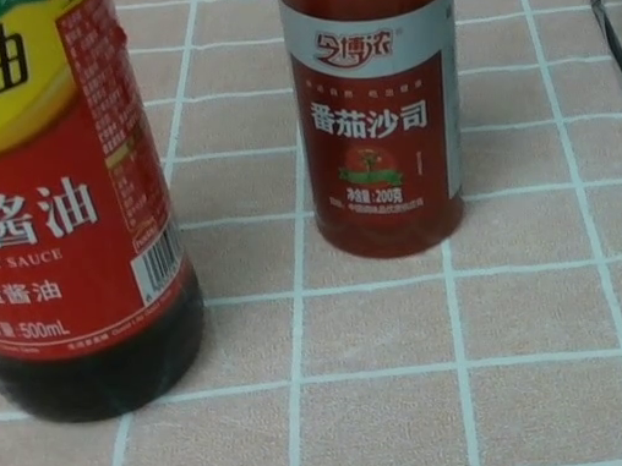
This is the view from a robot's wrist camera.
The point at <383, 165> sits 32.8 cm from the camera.
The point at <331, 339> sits 32.8 cm from the camera.
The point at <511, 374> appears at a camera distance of 30.7 cm.
